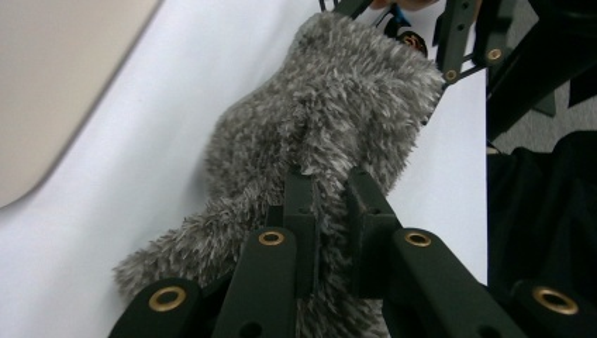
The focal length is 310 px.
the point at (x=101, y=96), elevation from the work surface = 0cm
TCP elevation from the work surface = 8cm
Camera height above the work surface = 19cm
